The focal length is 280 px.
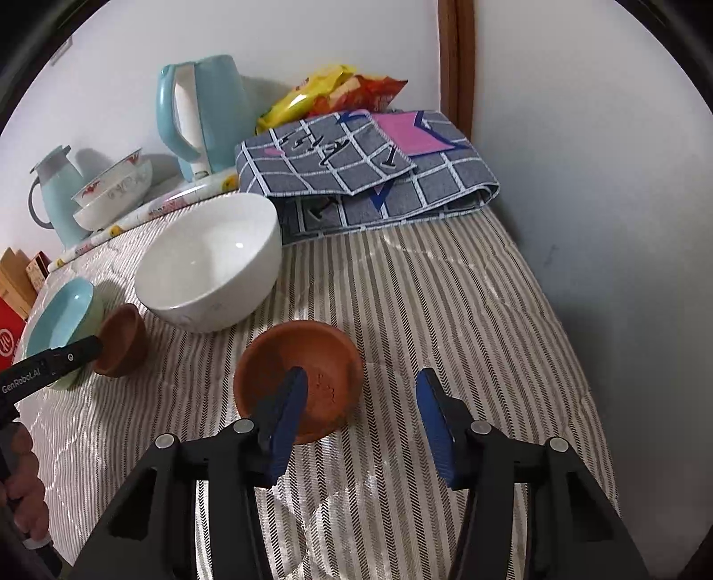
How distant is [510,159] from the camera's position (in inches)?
13.84

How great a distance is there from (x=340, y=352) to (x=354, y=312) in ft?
0.17

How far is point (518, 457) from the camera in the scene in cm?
6.3

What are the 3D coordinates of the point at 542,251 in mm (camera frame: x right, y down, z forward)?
(266, -78, 336)

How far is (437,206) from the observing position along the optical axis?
25.1cm

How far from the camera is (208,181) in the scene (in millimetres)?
311

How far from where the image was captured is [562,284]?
30.4cm

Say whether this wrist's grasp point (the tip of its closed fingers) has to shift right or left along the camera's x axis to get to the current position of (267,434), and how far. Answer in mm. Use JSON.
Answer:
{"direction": "left", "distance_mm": 30}

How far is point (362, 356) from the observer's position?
176mm

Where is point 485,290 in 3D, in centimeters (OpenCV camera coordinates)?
(9.8, -1.1, 20.2)

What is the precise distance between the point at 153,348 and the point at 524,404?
0.29 meters

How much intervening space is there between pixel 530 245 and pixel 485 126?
0.23 meters

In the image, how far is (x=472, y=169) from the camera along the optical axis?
0.23m

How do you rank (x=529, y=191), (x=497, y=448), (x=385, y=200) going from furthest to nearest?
1. (x=529, y=191)
2. (x=385, y=200)
3. (x=497, y=448)

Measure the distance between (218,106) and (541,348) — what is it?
47.2 cm

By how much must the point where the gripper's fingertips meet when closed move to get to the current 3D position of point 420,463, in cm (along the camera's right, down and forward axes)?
(3.1, 5.2, 0.3)

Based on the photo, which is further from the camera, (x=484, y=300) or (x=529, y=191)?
(x=529, y=191)

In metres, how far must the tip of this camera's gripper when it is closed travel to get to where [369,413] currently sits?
0.04

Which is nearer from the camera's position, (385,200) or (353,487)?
(353,487)

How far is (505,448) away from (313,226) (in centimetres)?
23.0

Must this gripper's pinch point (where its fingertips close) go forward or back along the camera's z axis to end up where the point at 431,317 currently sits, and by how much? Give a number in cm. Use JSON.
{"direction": "forward", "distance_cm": 6.0}

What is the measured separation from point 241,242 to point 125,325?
142 millimetres

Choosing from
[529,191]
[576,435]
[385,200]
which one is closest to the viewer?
[576,435]

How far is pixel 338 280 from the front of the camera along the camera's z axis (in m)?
0.21

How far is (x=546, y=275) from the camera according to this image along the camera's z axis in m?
0.34

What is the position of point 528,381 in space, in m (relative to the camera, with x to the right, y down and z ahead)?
(0.110, 0.051, 0.154)

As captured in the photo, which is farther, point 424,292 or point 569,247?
point 569,247
